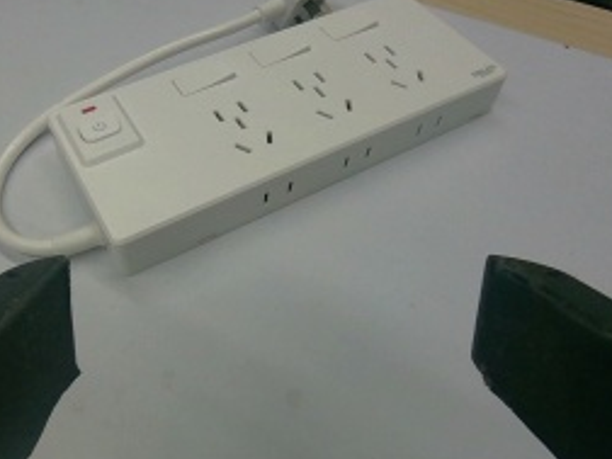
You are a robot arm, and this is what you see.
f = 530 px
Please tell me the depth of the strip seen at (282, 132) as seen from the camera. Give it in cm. 24.2 cm, roughly.
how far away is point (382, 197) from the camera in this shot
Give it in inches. It's 10.2 in away.
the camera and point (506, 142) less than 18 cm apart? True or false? False
